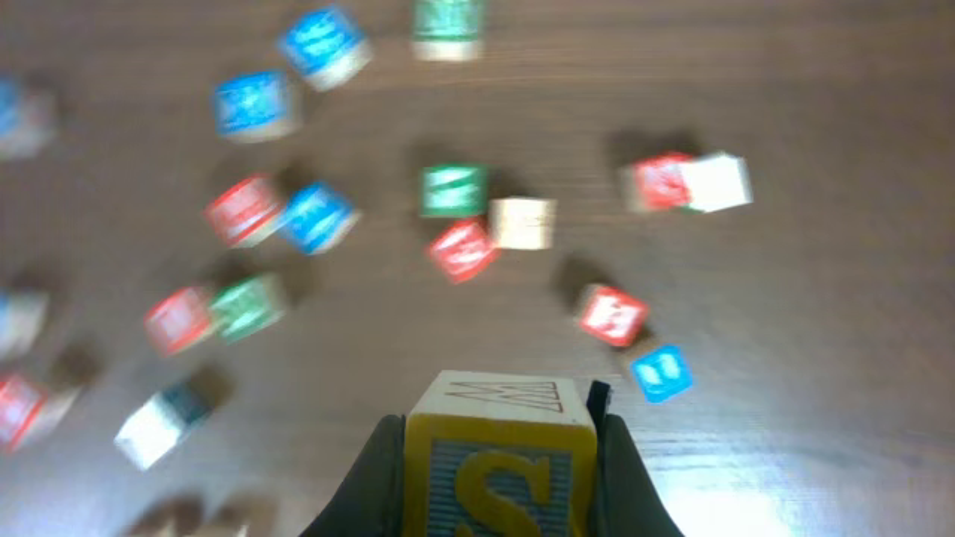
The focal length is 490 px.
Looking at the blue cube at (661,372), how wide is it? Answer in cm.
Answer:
3.2 cm
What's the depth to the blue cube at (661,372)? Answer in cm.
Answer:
30.8 cm
